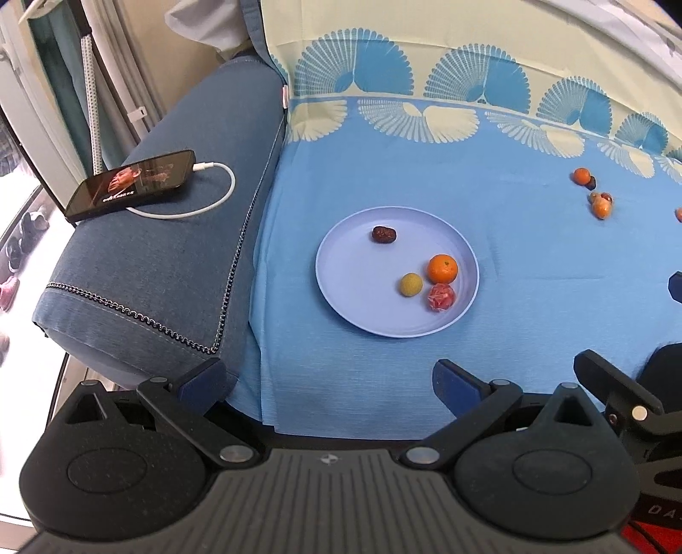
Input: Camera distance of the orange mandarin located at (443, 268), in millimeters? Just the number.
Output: 359
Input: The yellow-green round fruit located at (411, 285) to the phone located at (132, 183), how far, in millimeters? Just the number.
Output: 338
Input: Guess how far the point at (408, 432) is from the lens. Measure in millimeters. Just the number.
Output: 288
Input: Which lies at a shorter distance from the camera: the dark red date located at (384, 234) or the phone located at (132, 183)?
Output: phone
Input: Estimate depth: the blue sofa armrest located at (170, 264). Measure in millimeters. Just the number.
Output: 268
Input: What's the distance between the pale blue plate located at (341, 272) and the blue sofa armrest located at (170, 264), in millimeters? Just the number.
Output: 205
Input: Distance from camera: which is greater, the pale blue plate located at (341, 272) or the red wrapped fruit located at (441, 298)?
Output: pale blue plate
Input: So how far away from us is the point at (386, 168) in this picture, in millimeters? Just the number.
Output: 527
